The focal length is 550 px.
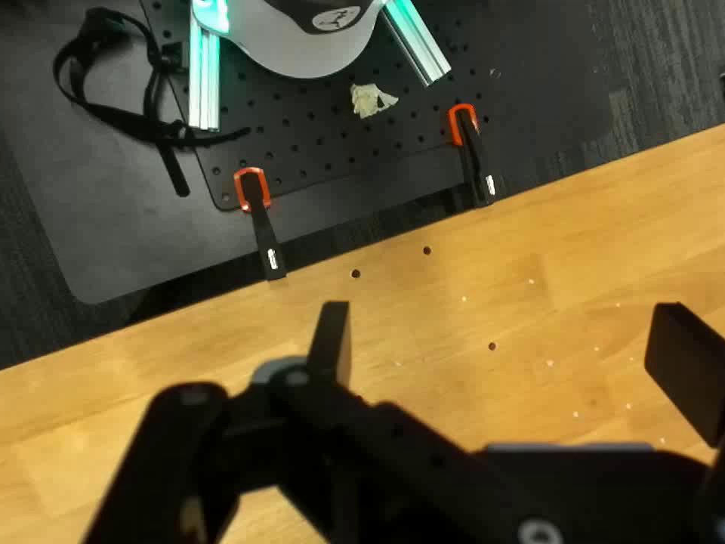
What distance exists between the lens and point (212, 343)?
1.861ft

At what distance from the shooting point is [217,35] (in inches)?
20.65

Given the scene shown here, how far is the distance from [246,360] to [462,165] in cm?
30.9

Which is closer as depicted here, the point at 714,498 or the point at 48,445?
the point at 714,498

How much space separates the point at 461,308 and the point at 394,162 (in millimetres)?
179

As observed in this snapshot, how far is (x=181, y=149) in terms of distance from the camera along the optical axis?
0.547 m

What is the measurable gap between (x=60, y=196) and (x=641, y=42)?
1628 mm

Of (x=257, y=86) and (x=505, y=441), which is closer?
(x=257, y=86)

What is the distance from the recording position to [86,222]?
538 millimetres

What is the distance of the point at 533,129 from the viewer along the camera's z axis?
0.617 m

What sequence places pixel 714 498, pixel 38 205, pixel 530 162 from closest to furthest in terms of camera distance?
pixel 714 498, pixel 38 205, pixel 530 162

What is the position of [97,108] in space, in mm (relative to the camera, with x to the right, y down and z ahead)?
(-240, -149, 528)

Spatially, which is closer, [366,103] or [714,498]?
[714,498]

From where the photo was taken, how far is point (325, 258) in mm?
603

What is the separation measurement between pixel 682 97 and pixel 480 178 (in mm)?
1392

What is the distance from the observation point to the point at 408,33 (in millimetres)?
561

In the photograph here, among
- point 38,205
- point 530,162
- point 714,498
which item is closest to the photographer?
point 714,498

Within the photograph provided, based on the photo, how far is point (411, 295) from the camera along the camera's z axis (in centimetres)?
60.5

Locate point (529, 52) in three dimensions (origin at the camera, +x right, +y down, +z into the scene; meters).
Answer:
(0.188, -0.247, 0.611)

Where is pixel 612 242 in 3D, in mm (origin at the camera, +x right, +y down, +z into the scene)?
(305, -36, 656)

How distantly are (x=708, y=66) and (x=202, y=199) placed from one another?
1.708 metres

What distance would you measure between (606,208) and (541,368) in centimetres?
20.8

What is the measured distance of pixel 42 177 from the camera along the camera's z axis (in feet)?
1.739
